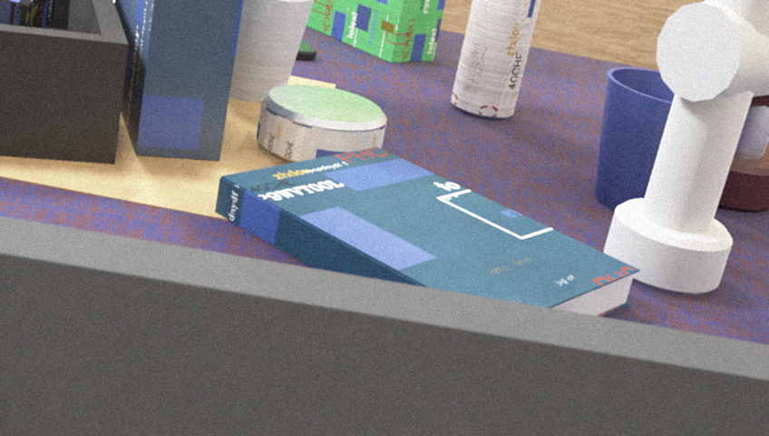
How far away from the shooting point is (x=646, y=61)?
3.712 metres

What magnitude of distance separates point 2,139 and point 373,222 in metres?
0.225

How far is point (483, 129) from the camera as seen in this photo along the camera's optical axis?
92.7 centimetres

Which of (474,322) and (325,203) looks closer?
(474,322)

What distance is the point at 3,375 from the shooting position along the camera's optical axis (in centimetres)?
27.6

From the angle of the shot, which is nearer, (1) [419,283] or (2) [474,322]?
(2) [474,322]

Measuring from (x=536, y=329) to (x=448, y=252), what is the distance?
1.111ft

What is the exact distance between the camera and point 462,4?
362.6 cm

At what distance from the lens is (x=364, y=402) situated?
280mm

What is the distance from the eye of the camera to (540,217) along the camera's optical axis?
2.510 ft

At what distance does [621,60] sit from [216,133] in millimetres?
3127

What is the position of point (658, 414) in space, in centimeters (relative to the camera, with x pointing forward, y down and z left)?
(28.2, 4.7, -6.6)

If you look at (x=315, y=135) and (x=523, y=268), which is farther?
(x=315, y=135)

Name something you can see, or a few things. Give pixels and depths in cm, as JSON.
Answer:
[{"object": "book", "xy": [418, 232], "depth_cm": 63.7}]

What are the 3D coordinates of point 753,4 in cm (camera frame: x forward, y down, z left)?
(63.3, -11.6, -20.0)

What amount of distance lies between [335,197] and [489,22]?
31.6cm

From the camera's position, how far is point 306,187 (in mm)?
668

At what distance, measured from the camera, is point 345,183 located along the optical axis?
68.6cm
